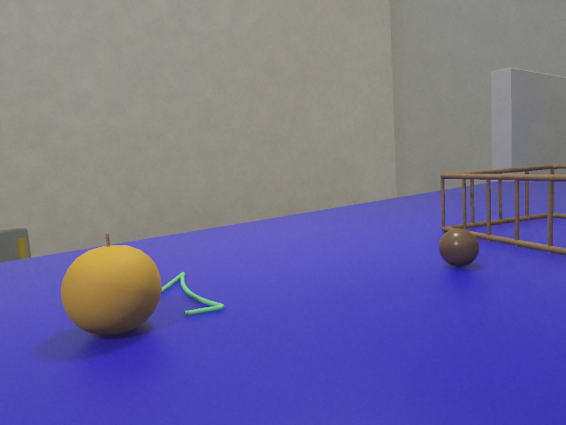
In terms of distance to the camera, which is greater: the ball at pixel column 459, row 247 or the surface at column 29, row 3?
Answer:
the surface at column 29, row 3
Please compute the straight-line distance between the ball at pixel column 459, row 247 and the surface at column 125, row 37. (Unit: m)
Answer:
2.6 metres
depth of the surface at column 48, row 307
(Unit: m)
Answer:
0.4 metres
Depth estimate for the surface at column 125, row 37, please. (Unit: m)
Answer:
2.6 metres
